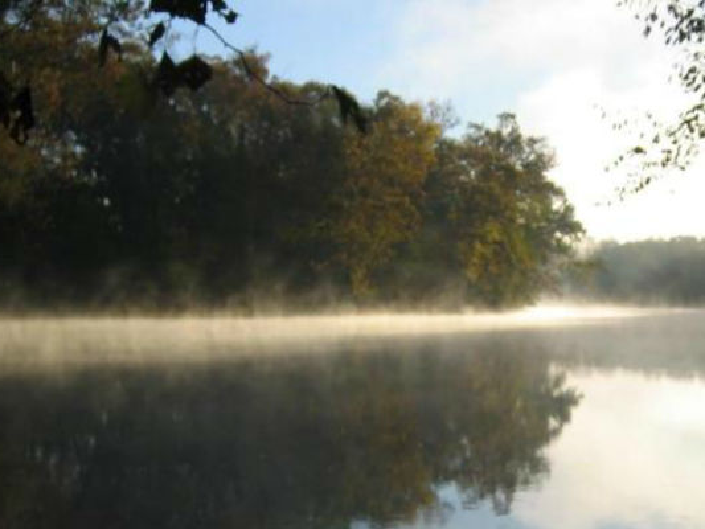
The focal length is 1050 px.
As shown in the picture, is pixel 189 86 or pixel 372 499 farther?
pixel 372 499

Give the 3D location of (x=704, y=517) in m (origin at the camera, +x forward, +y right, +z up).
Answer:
(7.66, 2.56, -1.84)

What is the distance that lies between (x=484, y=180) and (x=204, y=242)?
16.2 m

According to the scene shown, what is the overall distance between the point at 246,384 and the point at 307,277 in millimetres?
29480

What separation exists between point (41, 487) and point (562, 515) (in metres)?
4.38

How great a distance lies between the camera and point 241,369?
21.4 metres

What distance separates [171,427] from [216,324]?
2875 centimetres

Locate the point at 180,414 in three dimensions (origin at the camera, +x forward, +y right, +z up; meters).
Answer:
(13.94, -2.30, -2.01)

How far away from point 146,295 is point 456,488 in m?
35.5

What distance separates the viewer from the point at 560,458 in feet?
34.8

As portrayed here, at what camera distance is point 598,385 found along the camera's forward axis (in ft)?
60.7

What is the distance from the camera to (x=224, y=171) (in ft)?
153

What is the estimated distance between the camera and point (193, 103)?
47.1 m

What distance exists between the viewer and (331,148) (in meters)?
47.2

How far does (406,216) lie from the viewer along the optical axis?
162 ft

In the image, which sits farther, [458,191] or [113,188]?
[458,191]

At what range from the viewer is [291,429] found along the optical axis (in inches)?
495

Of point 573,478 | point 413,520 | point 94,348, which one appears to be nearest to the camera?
point 413,520

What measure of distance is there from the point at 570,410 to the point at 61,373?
10333mm

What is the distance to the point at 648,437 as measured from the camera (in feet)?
40.2

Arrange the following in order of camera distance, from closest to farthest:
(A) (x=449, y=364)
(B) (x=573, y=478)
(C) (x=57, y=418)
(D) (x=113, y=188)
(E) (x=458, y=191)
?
(B) (x=573, y=478) < (C) (x=57, y=418) < (A) (x=449, y=364) < (D) (x=113, y=188) < (E) (x=458, y=191)

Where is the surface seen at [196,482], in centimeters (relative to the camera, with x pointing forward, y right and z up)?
(921, -138, -192)

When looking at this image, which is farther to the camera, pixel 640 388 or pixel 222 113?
pixel 222 113
